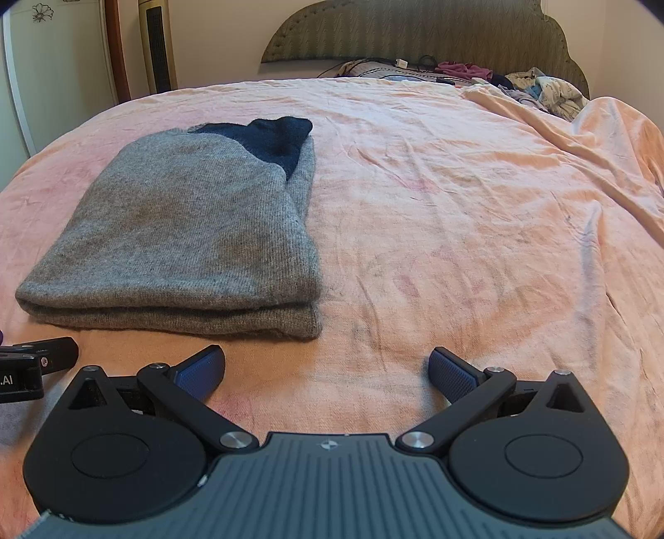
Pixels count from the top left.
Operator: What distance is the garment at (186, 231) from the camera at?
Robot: roughly 180mm
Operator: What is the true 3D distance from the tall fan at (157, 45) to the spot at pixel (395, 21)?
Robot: roughly 1090mm
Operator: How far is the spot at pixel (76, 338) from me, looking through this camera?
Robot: roughly 141mm
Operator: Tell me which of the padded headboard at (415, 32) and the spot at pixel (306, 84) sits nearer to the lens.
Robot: the spot at pixel (306, 84)
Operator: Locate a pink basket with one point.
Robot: no pink basket in this image
